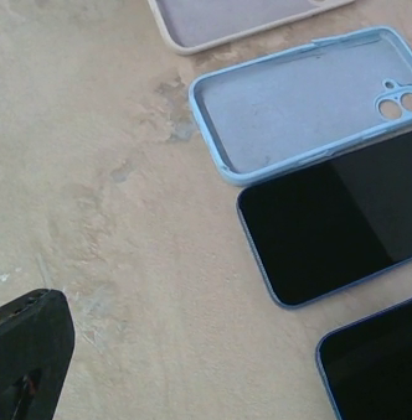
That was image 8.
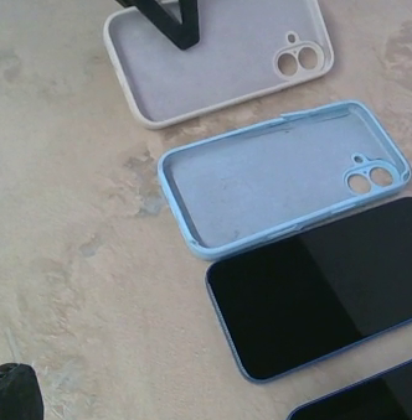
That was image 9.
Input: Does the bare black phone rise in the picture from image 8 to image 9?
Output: no
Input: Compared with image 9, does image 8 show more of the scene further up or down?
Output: down
